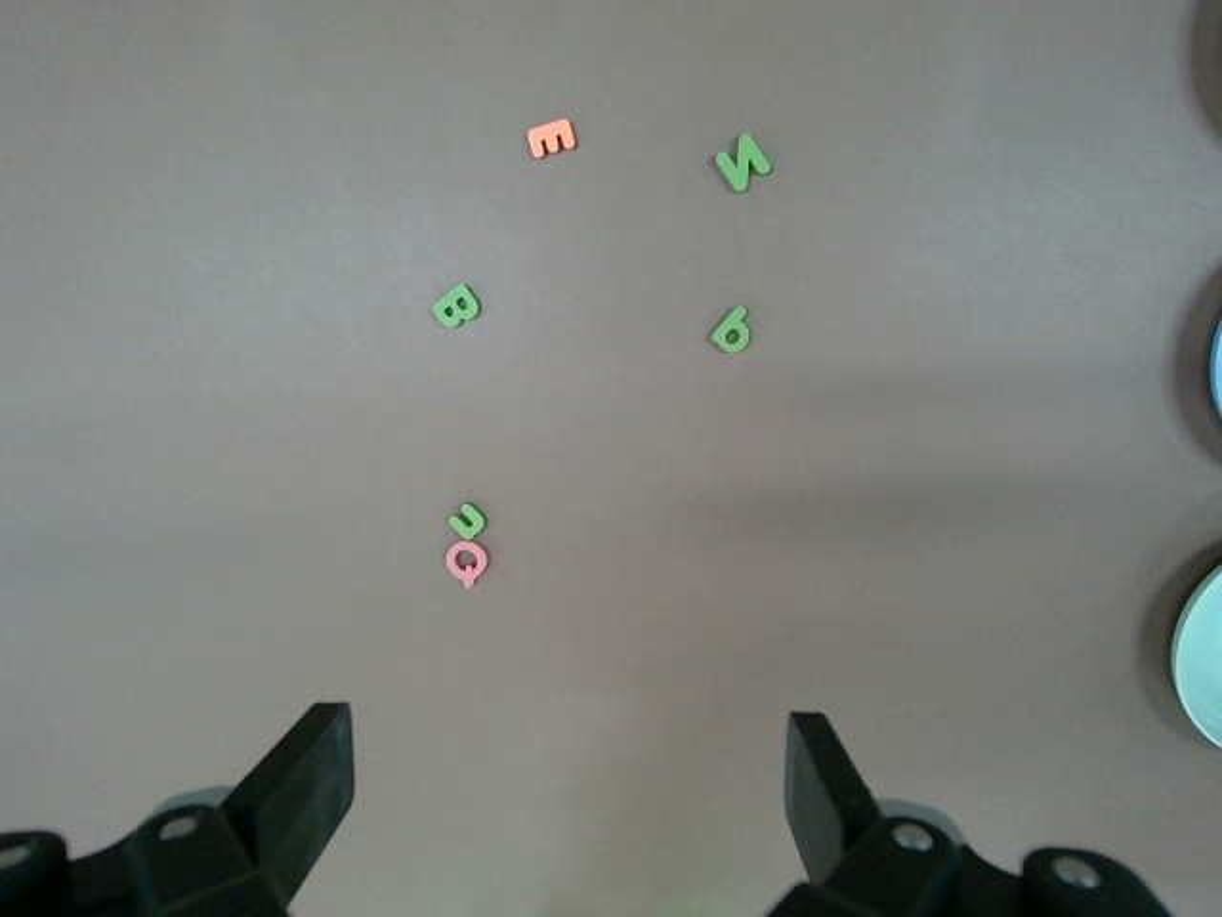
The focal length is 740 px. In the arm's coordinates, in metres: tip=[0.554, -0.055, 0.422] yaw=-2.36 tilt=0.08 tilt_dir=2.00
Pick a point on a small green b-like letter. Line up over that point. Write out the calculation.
Small green b-like letter: at (732, 335)
Where the gripper would land: (618, 458)
Gap right in the image ≈ 0.089 m
Gap up in the image ≈ 0.094 m
Image right, in the arm's axes = (cos(yaw), sin(yaw)) = (cos(-2.36), sin(-2.36)) = (-0.710, -0.704)
Image up, in the arm's axes = (-sin(yaw), cos(yaw)) = (0.704, -0.710)
Move = gap right · image right + gap up · image up = 0.089 · (-0.710, -0.704) + 0.094 · (0.704, -0.710) = (0.003, -0.129) m
Target = tip + move = (0.554, -0.055) + (0.003, -0.129) = (0.557, -0.184) m
Length of the move = √(0.003² + (-0.129)²) = 0.129 m
Lined up already (within 0.02 m)? 0.129 ≥ 0.02, so no
